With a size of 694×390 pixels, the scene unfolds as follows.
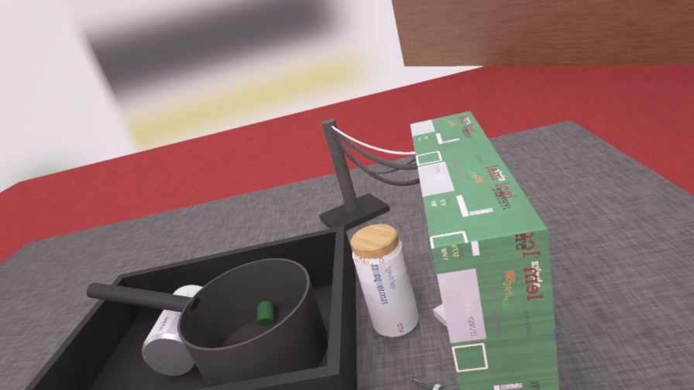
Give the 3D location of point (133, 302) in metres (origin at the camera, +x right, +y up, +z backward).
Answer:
(-0.293, -0.148, -0.591)

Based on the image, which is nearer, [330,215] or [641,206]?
[641,206]

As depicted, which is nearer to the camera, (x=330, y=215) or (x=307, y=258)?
(x=307, y=258)

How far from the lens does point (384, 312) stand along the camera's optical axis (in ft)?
1.738

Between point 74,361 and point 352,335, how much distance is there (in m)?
0.388

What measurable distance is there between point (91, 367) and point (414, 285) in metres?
0.482

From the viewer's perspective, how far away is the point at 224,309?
61.5 cm

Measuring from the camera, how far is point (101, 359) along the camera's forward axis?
2.105 feet

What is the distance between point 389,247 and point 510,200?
28.2 centimetres

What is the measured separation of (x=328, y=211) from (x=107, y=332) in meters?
0.441

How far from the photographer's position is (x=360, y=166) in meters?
0.731

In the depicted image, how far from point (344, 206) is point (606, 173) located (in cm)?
49.4

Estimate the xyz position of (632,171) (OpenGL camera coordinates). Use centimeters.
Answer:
(50.7, 4.2, -76.6)

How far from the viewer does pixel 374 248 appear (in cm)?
49.4

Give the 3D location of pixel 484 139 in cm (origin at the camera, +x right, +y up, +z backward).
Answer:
(9.8, 3.9, -30.6)

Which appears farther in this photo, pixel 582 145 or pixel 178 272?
pixel 582 145

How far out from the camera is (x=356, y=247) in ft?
1.658

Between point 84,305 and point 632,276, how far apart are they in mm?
920

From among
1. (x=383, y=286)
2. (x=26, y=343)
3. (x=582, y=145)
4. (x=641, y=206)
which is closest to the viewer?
(x=383, y=286)

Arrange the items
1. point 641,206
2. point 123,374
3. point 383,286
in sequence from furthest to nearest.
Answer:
point 641,206, point 123,374, point 383,286

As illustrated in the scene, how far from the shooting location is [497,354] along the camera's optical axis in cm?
22.9

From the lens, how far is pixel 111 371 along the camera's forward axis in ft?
2.067

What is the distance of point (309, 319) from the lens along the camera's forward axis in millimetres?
519
